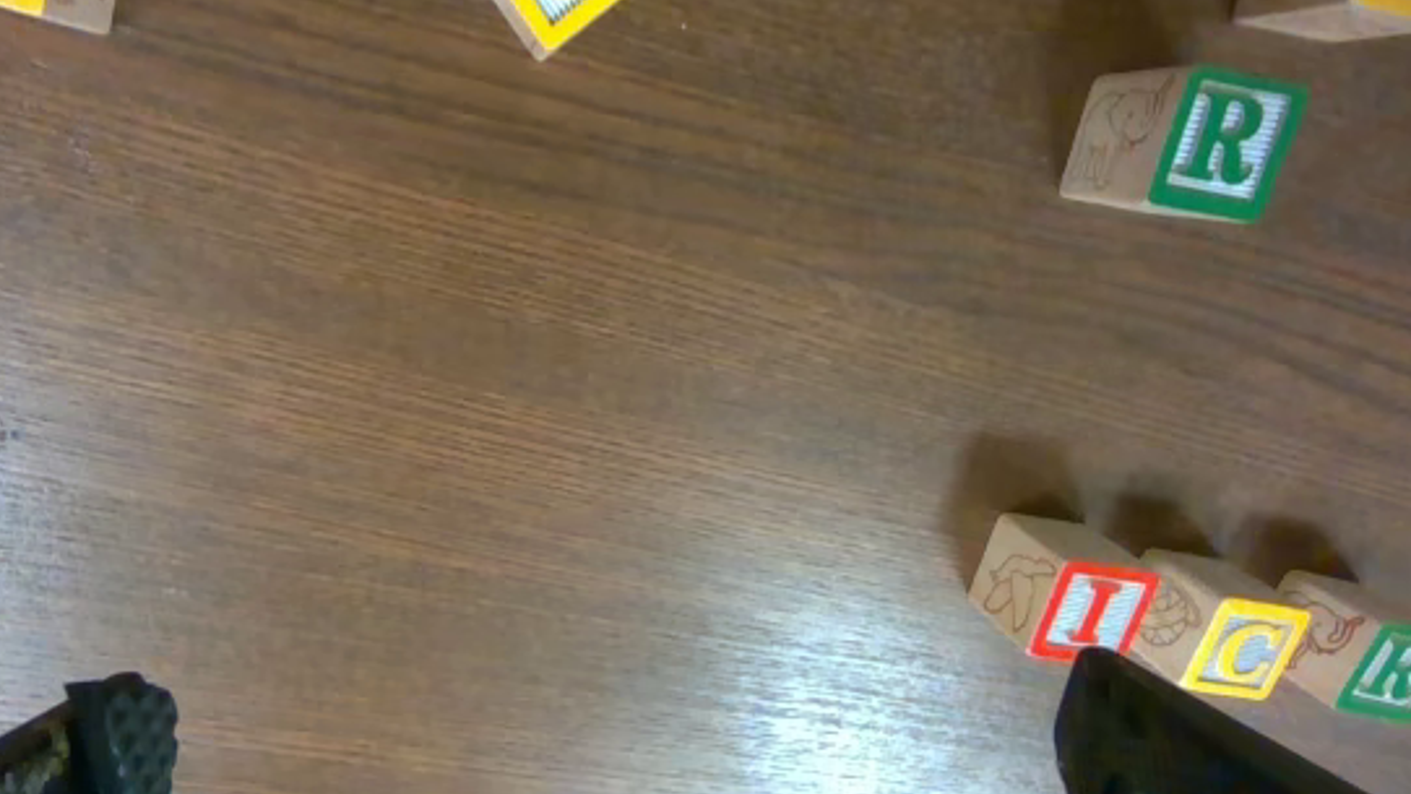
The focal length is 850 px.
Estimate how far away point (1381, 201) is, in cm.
22.9
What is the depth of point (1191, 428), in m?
0.245
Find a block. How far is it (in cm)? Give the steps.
Pixel: (1188, 128)
Opposite edges: (1171, 214), (1198, 66)
Span in the image = sqrt((1198 - 1171)^2 + (214 - 66)^2) = 150 px
Actual span: about 3.2 cm
Distance from the camera = focal length * actual span / span in the image = 850 * 3.2 / 150 = 18.1 cm
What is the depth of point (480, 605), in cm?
23.8
